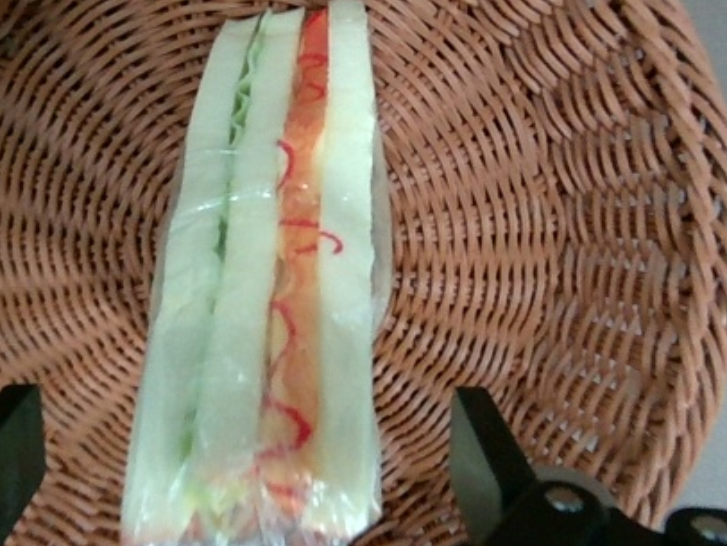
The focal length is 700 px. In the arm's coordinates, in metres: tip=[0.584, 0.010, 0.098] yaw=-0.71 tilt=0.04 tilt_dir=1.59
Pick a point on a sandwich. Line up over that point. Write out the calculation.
Sandwich: pixel (264, 308)
Where the gripper would land: (252, 396)
Offset right in the image ≈ 0.004 m
Offset up in the image ≈ 0.025 m
Image right, in the arm's axes = (cos(yaw), sin(yaw)) = (cos(-0.71), sin(-0.71)) = (0.758, -0.652)
Image up, in the arm's axes = (-sin(yaw), cos(yaw)) = (0.652, 0.758)
Move = offset right * image right + offset up * image up = 0.004 * (0.758, -0.652) + 0.025 * (0.652, 0.758) = (0.019, 0.016) m
Goal = tip + move = (0.584, 0.010) + (0.019, 0.016) = (0.603, 0.026) m
Distance to move = sqrt(0.019^2 + 0.016^2) = 0.025 m
Lined up to begin with (within 0.02 m)? 0.025 >= 0.02, so no
